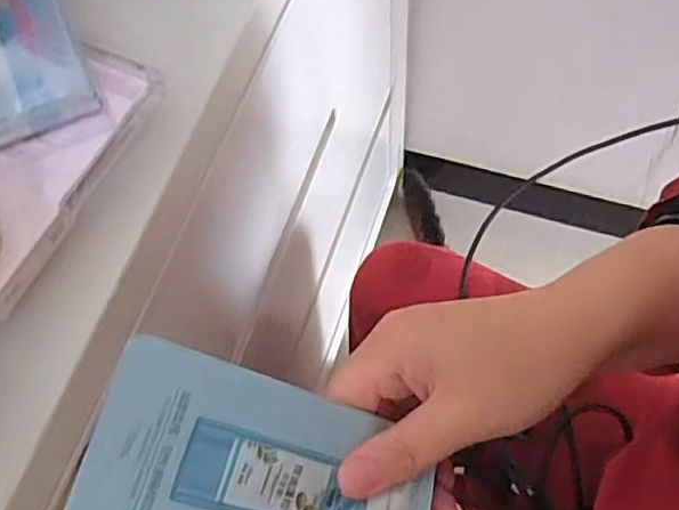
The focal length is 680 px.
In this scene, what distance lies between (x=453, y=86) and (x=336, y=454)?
857 mm

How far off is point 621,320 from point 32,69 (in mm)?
316

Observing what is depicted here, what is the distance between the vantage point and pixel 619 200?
3.490 feet

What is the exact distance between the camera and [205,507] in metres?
0.235

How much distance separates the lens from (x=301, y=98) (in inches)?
35.83

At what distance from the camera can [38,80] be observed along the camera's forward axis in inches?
14.40

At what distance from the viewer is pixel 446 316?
0.279 metres

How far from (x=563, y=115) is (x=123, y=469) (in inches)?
37.30

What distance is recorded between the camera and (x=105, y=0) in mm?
444

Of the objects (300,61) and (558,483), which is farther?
(300,61)

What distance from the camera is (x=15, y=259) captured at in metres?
0.320

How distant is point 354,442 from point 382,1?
2.349 feet

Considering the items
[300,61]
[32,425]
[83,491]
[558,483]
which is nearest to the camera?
[83,491]

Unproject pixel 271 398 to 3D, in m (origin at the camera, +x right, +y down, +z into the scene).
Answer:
(-0.025, 0.055, 0.252)

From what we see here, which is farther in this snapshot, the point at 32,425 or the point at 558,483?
the point at 558,483

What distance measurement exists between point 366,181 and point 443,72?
7.79 inches

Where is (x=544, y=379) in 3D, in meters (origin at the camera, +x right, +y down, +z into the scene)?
(0.084, 0.051, 0.268)

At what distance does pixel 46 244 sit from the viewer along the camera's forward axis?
1.078 ft

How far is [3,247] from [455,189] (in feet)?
3.169

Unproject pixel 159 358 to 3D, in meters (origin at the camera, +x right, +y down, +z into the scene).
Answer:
(-0.062, 0.037, 0.238)

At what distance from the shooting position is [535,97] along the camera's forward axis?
1.018 metres

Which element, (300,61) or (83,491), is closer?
(83,491)

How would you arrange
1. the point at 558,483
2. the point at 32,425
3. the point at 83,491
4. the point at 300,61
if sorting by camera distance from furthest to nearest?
the point at 300,61, the point at 558,483, the point at 32,425, the point at 83,491
